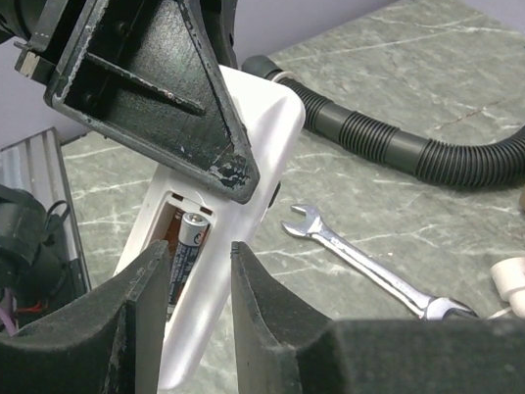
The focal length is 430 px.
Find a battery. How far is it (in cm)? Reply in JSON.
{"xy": [193, 221], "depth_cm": 16.0}
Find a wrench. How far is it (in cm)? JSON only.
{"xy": [430, 306], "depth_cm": 40.5}
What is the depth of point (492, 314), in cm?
39.7
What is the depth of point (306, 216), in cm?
49.9
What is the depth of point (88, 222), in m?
0.573
